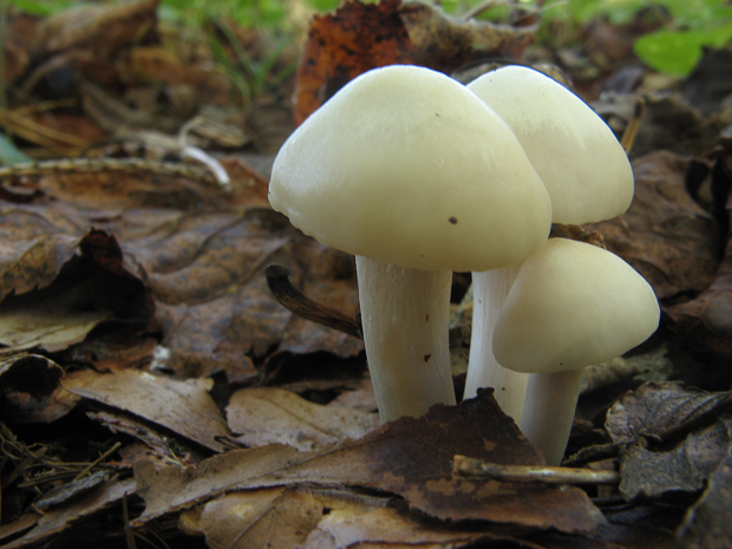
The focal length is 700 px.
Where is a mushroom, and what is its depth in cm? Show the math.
Pixel: (411, 214)
Edges: (397, 65), (425, 409)
Size in the image = √((425 − 397)² + (409 − 65)²) = 345 px
True size ≈ 5.3 cm
Distance from the camera = focal length × true size ÷ size in the image = 700 × 5.3 ÷ 345 = 10.8 cm
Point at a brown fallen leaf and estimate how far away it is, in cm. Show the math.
Pixel: (393, 472)
Edges: (135, 472), (585, 494)
Size in the image = √((585 − 135)² + (494 − 472)²) = 451 px
True size ≈ 7.8 cm
Distance from the camera = focal length × true size ÷ size in the image = 700 × 7.8 ÷ 451 = 12.1 cm
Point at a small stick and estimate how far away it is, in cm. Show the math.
Pixel: (530, 472)
Edges: (452, 468), (619, 479)
Size in the image = √((619 − 452)² + (479 − 468)²) = 167 px
True size ≈ 2.6 cm
Distance from the camera = focal length × true size ÷ size in the image = 700 × 2.6 ÷ 167 = 10.9 cm
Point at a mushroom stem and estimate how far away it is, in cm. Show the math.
Pixel: (406, 337)
Edges: (394, 265), (417, 416)
Size in the image = √((417 − 394)² + (416 − 265)²) = 153 px
True size ≈ 2.9 cm
Distance from the camera = focal length × true size ÷ size in the image = 700 × 2.9 ÷ 153 = 13.3 cm
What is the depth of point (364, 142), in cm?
10.6
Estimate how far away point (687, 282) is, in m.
0.174
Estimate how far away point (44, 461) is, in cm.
13.0
